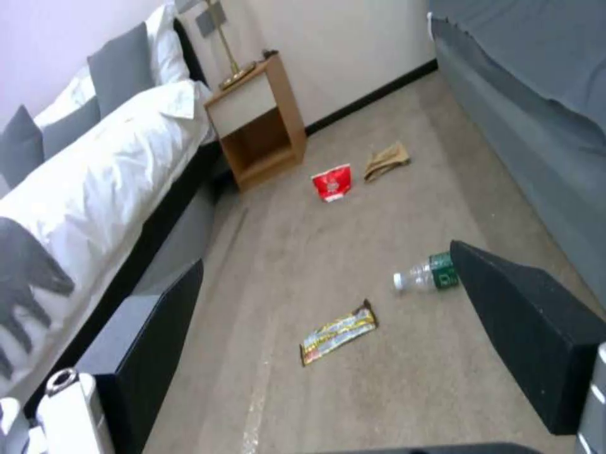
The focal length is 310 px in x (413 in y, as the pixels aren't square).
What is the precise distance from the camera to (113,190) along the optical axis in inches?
41.29

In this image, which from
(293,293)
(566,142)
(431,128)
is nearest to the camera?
(566,142)

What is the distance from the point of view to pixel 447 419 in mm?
547

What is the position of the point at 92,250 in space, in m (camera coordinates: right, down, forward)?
(-0.627, 0.059, 0.922)

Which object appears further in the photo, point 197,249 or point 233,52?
point 233,52

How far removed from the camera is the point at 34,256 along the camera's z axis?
0.788 m

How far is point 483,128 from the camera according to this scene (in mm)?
940

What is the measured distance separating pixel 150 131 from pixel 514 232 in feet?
4.349

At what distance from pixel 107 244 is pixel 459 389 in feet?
3.303

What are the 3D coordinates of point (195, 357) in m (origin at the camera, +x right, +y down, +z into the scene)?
(-0.345, 0.326, 1.002)

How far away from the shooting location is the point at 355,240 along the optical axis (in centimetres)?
103.0

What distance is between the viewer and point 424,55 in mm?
1728

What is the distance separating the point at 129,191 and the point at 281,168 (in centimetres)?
85.5

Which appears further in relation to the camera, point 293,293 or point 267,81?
point 267,81

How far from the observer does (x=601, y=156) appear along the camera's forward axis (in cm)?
41.6

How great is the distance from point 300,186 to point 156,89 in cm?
75.8

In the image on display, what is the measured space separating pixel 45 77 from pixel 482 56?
2496 millimetres

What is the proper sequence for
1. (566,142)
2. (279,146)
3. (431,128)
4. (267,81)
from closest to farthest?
(566,142)
(431,128)
(267,81)
(279,146)

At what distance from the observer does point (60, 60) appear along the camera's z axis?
6.404 ft

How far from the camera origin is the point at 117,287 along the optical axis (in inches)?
40.85

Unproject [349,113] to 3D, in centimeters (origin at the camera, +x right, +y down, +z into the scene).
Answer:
(29.0, -50.8, 190.9)

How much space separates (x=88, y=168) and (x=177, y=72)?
2.904 ft

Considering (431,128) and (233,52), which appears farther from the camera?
(233,52)
